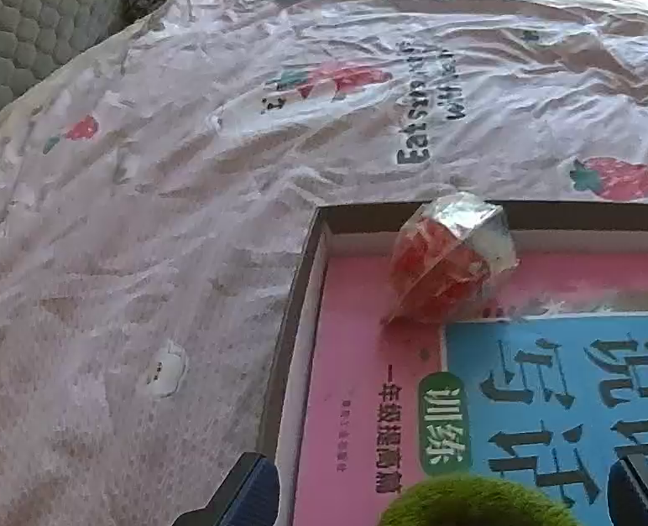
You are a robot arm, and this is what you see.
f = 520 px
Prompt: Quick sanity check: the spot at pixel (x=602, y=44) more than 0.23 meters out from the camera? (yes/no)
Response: yes

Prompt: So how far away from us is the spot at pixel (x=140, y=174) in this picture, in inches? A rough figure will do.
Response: 14 inches

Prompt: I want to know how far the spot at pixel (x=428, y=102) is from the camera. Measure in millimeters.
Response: 415 millimeters

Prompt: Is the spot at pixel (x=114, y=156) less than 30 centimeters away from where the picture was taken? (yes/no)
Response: no

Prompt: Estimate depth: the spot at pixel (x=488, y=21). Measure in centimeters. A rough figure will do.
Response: 59 centimeters

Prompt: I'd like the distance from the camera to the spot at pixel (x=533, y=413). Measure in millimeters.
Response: 188 millimeters

